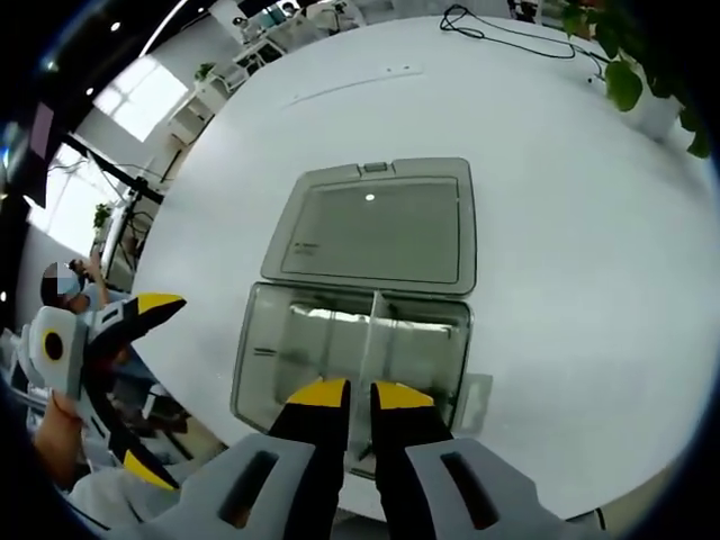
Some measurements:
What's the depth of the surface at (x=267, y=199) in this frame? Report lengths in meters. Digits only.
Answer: 0.283
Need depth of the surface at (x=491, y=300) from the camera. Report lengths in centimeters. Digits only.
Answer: 15.5
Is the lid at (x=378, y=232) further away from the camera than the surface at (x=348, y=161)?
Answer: Nope.
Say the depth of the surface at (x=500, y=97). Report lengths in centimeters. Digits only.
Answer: 20.8
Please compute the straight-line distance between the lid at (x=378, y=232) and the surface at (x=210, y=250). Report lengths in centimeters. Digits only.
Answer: 26.4
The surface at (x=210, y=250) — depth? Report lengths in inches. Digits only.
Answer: 11.9
